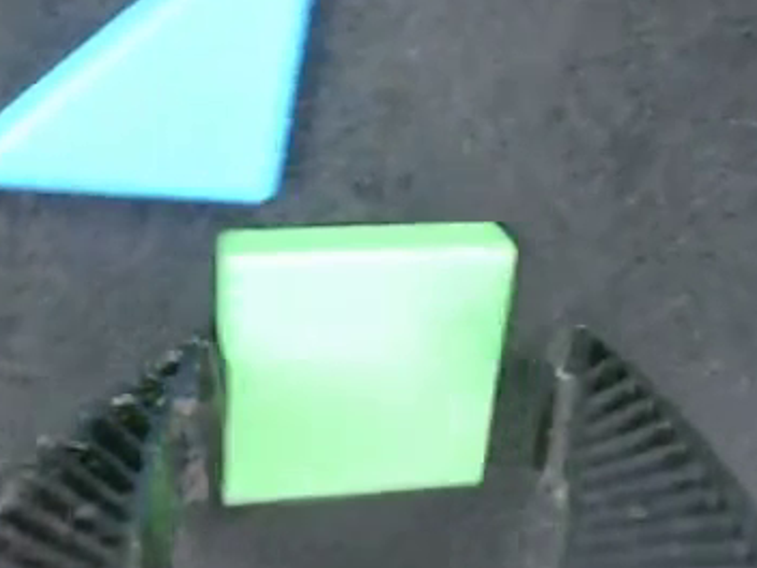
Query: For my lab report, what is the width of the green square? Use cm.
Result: Approximately 3.5 centimeters
